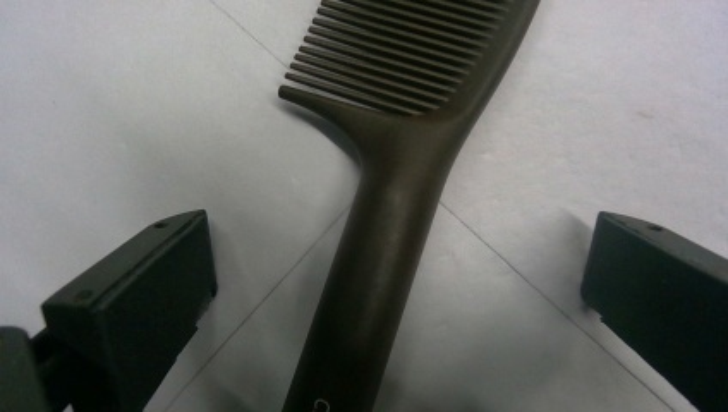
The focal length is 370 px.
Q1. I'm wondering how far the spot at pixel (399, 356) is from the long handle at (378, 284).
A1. Roughly 2.8 centimetres

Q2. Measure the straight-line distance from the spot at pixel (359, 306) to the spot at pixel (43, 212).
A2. Roughly 8.8 centimetres

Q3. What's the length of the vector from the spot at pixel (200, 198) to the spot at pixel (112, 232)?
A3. Roughly 2.5 centimetres

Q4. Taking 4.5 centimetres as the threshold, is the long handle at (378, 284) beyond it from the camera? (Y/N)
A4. Y

